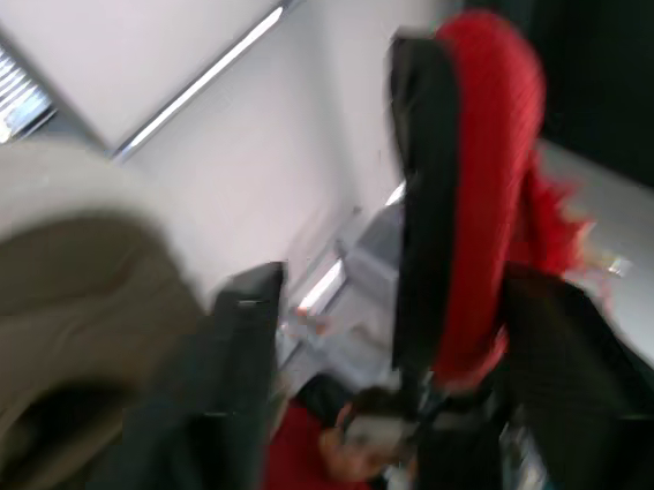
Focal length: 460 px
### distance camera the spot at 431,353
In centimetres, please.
Roughly 9.9 centimetres.

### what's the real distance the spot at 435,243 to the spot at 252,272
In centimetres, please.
Roughly 3.8 centimetres.

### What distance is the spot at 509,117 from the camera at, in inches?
Roughly 3.2 inches.

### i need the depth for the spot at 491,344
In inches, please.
Roughly 3.7 inches.

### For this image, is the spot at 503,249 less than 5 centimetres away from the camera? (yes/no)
No.

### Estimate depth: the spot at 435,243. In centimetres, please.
Roughly 8.9 centimetres.

